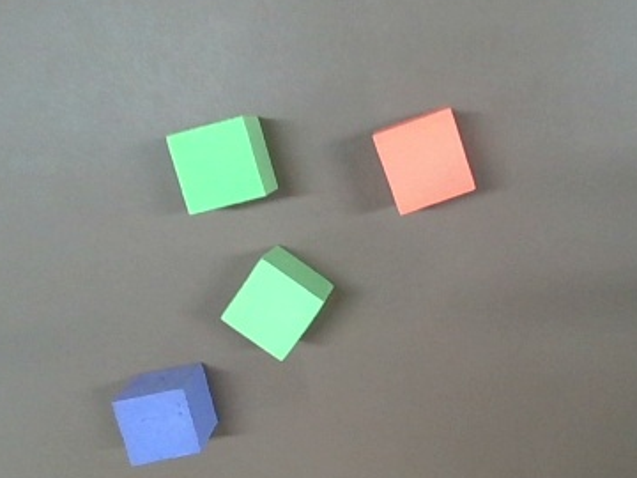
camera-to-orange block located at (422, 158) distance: 50.9 centimeters
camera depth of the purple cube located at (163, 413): 56.8 centimeters
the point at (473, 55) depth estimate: 54.9 centimeters
